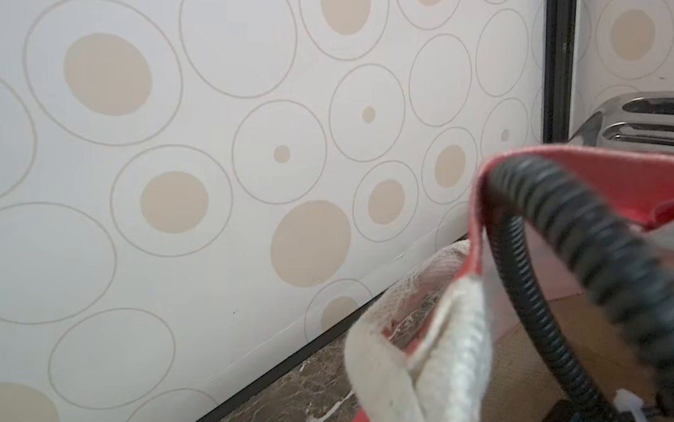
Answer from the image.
Between point (488, 225) and point (398, 262), which is further from where the shot was taken?

Depth comparison of point (398, 262) and point (488, 225): the farther is point (398, 262).

How much depth separates point (37, 4) from point (545, 123)?

How much farther point (545, 123) is than point (37, 4) from the camera: 12.2 inches.

For this image, determine the depth of point (474, 241).

Point (474, 241) has a depth from the camera of 3.3 inches.

So how far away from us is point (238, 362) in this picture?

In this image, the depth of point (238, 362) is roughly 20.4 inches.

Tell me the distance from the viewpoint to point (43, 196).

Along the camera's viewing axis, point (43, 196) is 15.2 inches out.

